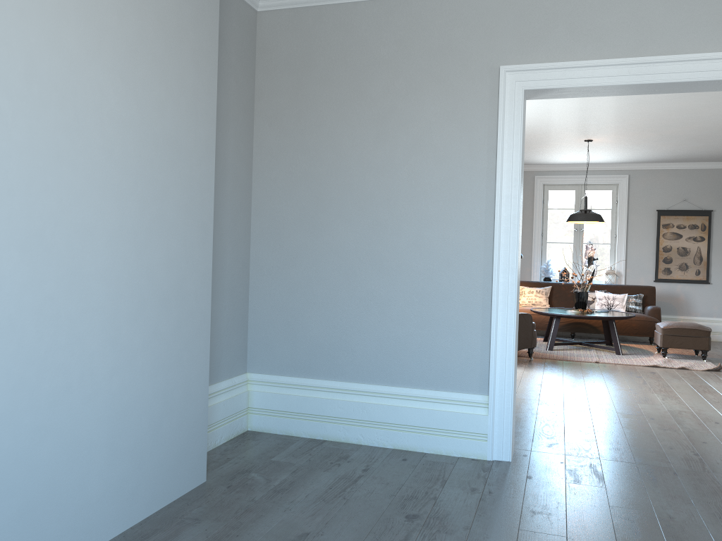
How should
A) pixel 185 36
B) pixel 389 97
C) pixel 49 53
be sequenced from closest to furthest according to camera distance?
pixel 49 53 → pixel 185 36 → pixel 389 97

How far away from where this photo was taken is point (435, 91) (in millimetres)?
3618

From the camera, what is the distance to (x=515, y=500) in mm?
2917

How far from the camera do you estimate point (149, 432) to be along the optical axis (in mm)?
2603

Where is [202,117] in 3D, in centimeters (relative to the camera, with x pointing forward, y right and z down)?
(291, -74, -69)

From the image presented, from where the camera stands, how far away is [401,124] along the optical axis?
368cm

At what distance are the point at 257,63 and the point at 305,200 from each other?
3.08ft

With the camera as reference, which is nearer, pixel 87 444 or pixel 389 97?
pixel 87 444

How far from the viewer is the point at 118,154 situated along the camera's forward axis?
2.37 meters

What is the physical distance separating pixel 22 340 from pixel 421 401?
2.25 meters

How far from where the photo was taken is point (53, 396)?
210 centimetres

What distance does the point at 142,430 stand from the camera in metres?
2.56

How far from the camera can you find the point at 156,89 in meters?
2.58

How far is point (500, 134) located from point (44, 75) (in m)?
2.31

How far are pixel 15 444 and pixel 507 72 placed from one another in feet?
9.59

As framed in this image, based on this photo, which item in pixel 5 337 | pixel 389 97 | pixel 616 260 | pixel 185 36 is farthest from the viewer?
pixel 616 260

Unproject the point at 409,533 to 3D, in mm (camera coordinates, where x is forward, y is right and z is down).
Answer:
(2529, 195, 1082)

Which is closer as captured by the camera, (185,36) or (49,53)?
(49,53)

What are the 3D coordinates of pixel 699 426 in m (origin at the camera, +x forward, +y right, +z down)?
(4.38, 2.37, 1.12)

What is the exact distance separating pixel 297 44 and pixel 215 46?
1.00 m

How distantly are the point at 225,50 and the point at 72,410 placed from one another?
7.45 feet

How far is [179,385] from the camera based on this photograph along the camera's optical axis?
280 cm
